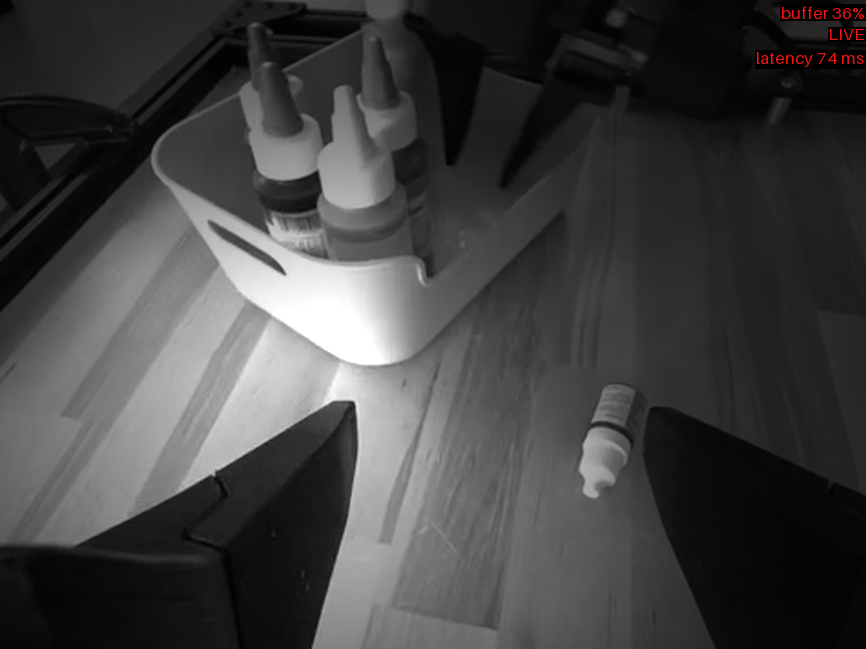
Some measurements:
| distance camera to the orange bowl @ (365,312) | 9.4 inches. |
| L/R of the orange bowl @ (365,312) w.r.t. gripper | Left. |
